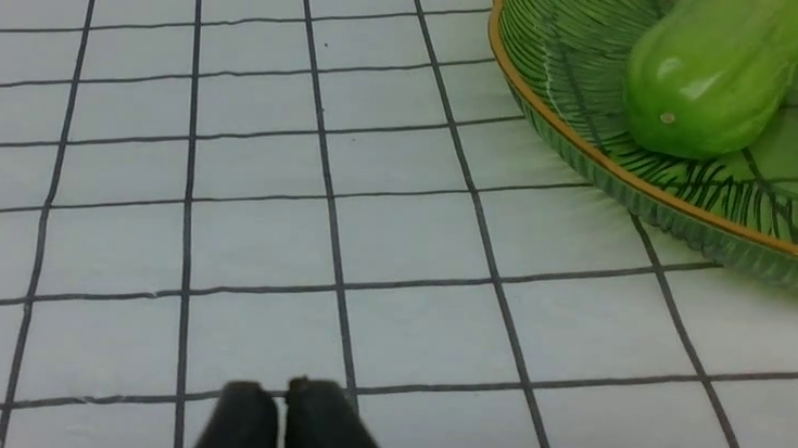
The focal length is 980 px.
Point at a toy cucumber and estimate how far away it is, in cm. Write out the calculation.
Position in the image: (716, 59)
Endpoints: (665, 17), (789, 84)
Span in the image = √((789 − 665)² + (84 − 17)²) = 141 px
Actual span ≈ 4.5 cm
Depth = focal length × actual span / span in the image = 980 × 4.5 / 141 = 31.3 cm
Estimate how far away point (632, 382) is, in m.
0.268
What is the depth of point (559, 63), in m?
0.369
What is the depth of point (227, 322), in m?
0.288
